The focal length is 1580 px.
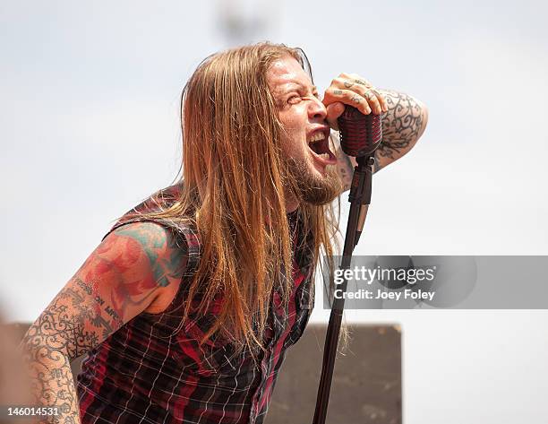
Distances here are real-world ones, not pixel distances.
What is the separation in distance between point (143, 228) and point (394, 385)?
3445 millimetres

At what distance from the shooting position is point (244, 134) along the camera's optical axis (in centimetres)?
502

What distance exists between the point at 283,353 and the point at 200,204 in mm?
881

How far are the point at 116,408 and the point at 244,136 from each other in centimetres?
94

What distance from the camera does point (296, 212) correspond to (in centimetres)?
547

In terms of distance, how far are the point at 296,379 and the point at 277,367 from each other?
85.0 inches

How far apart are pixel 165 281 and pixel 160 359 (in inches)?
21.1

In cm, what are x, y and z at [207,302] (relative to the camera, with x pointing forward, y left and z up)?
(464, 20, -27)

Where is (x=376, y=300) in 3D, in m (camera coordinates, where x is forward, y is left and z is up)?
(7.01, -0.45, -0.39)

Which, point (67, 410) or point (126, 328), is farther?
point (126, 328)

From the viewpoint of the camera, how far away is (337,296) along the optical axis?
482cm

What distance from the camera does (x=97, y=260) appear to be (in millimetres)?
4246

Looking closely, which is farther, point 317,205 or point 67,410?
point 317,205

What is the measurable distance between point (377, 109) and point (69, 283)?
1198 millimetres

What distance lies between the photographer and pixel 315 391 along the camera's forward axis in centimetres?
755

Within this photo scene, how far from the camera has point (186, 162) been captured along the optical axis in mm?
5086

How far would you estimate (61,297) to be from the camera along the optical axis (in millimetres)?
4184

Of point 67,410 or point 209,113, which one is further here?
point 209,113

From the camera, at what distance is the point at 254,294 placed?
4.79 metres

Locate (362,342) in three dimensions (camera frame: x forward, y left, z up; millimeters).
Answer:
(7613, -424, -629)

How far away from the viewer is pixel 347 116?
4.89 m
